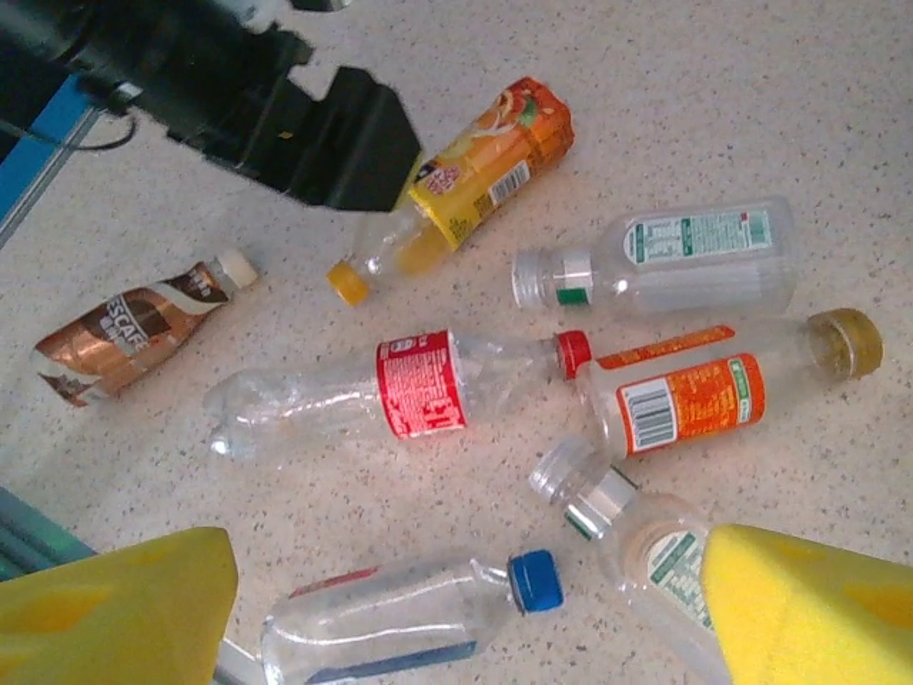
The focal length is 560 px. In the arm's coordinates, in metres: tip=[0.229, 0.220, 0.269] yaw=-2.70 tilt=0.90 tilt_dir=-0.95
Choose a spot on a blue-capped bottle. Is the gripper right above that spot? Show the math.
Blue-capped bottle: at (407, 614)
Going straight down, the gripper lands at: (558, 582)
Offset right in the image ~ -0.078 m
Offset up in the image ~ -0.015 m
Image right, in the arm's axes = (cos(yaw), sin(yaw)) = (cos(-2.70), sin(-2.70)) = (-0.904, -0.427)
Image up, in the arm's axes = (-sin(yaw), cos(yaw)) = (0.427, -0.904)
Move = offset right * image right + offset up * image up = -0.078 * (-0.904, -0.427) + (-0.015) * (0.427, -0.904) = (0.064, 0.047) m
Target = tip + move = (0.229, 0.220) + (0.064, 0.047) = (0.293, 0.267) m
Length of the move = sqrt(0.064**2 + 0.047**2) = 0.079 m
Lined up (within 0.02 m)? 0.079 >= 0.02, so no
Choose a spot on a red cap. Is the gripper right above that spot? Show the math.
Red cap: at (575, 353)
Going straight down, the gripper lands at: (558, 582)
Offset right in the image ~ 0.020 m
Offset up in the image ~ 0.127 m
Image right, in the arm's axes = (cos(yaw), sin(yaw)) = (cos(-2.70), sin(-2.70)) = (-0.904, -0.427)
Image up, in the arm's axes = (-sin(yaw), cos(yaw)) = (0.427, -0.904)
Move = offset right * image right + offset up * image up = 0.020 * (-0.904, -0.427) + 0.127 * (0.427, -0.904) = (0.036, -0.123) m
Target = tip + move = (0.229, 0.220) + (0.036, -0.123) = (0.265, 0.097) m
Length of the move = sqrt(0.036**2 + (-0.123)**2) = 0.128 m
Lined up (within 0.02 m)? 0.128 >= 0.02, so no
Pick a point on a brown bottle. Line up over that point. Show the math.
Brown bottle: at (100, 353)
Going straight down, the gripper lands at: (558, 582)
Offset right in the image ~ -0.311 m
Offset up in the image ~ 0.152 m
Image right, in the arm's axes = (cos(yaw), sin(yaw)) = (cos(-2.70), sin(-2.70)) = (-0.904, -0.427)
Image up, in the arm's axes = (-sin(yaw), cos(yaw)) = (0.427, -0.904)
Move = offset right * image right + offset up * image up = -0.311 * (-0.904, -0.427) + 0.152 * (0.427, -0.904) = (0.346, -0.005) m
Target = tip + move = (0.229, 0.220) + (0.346, -0.005) = (0.575, 0.215) m
Length of the move = sqrt(0.346**2 + (-0.005)**2) = 0.346 m
Already lined up (within 0.02 m)? 0.346 >= 0.02, so no
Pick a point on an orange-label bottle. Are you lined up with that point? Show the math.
Orange-label bottle: at (524, 132)
Going straight down, the gripper lands at: (558, 582)
Offset right in the image ~ 0.001 m
Offset up in the image ~ 0.280 m
Image right, in the arm's axes = (cos(yaw), sin(yaw)) = (cos(-2.70), sin(-2.70)) = (-0.904, -0.427)
Image up, in the arm's axes = (-sin(yaw), cos(yaw)) = (0.427, -0.904)
Move = offset right * image right + offset up * image up = 0.001 * (-0.904, -0.427) + 0.280 * (0.427, -0.904) = (0.119, -0.254) m
Target = tip + move = (0.229, 0.220) + (0.119, -0.254) = (0.348, -0.034) m
Length of the move = sqrt(0.119**2 + (-0.254)**2) = 0.280 m
Lined up (within 0.02 m)? 0.280 >= 0.02, so no
